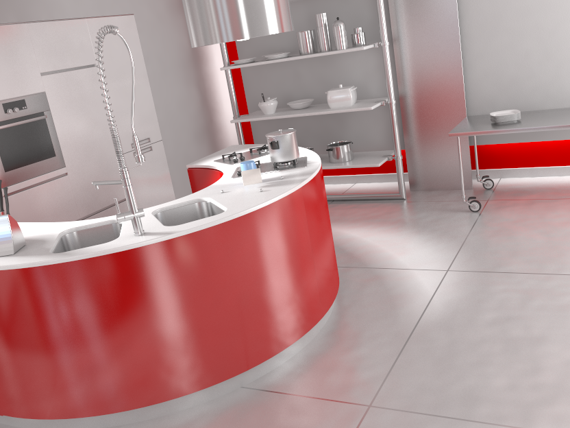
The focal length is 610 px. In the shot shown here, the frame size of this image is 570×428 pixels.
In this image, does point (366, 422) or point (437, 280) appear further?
point (437, 280)

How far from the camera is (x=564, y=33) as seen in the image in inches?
192

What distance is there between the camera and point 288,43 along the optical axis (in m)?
6.03

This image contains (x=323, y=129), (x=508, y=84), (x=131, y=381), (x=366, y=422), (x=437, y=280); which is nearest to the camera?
(x=366, y=422)

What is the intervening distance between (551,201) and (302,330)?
2.74 metres

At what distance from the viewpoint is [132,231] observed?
2.86 metres

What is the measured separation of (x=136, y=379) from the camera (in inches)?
111

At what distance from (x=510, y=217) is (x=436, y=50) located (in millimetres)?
1650

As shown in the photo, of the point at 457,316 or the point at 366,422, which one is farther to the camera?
the point at 457,316

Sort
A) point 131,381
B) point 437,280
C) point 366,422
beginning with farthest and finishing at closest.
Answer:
point 437,280
point 131,381
point 366,422

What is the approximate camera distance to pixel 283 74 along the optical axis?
6.16 metres

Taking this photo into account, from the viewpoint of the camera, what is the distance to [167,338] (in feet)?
9.21

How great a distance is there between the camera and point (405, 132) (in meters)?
5.70

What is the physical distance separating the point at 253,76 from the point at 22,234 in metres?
3.84

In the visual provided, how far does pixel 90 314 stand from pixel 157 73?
3.60 metres

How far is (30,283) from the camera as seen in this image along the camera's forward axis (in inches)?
106

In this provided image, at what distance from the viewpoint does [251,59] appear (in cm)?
576

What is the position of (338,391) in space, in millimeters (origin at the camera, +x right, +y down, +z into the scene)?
(254, 839, 2871)

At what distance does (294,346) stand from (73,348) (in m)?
1.12

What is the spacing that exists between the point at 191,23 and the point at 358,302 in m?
1.95

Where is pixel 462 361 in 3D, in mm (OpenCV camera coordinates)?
(858, 715, 2931)

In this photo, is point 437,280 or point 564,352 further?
point 437,280

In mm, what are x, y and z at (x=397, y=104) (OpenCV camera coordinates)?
(1060, -1034, 5717)
